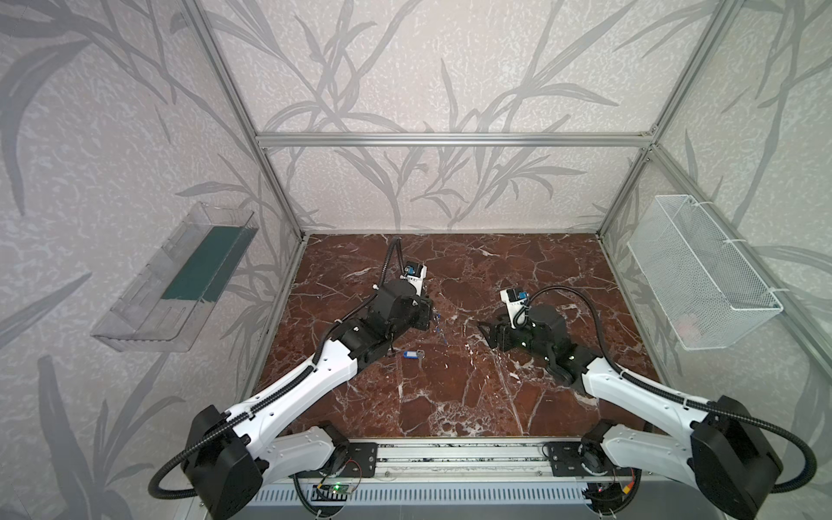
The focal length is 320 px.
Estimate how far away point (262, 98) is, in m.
0.89
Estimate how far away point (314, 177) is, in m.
1.09
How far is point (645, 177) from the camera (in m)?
1.05
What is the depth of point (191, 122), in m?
0.74
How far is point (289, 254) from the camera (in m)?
1.23
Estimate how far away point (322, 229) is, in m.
1.28
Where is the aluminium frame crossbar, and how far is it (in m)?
(617, 140), 0.976 m
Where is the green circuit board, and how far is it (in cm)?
(333, 488), 71.7 cm
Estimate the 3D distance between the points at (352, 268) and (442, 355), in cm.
45.3
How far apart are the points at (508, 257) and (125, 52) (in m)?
1.08
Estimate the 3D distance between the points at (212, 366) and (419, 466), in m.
0.57
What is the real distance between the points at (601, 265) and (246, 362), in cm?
121.5
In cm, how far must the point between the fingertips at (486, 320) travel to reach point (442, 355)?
19.1
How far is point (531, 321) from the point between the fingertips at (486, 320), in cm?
19.8
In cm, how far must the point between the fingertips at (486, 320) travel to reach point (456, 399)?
22.8
